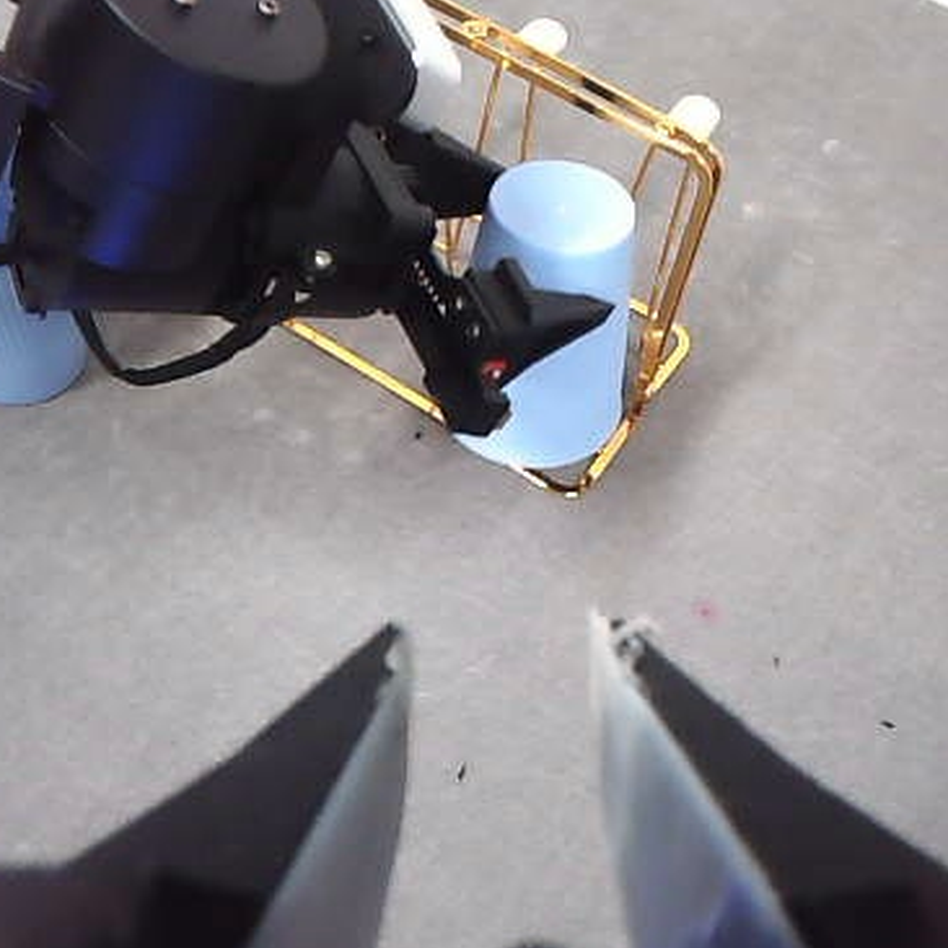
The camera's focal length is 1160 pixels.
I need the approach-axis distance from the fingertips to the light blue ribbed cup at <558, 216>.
Approx. 0.282 m.
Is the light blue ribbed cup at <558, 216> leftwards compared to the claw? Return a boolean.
False
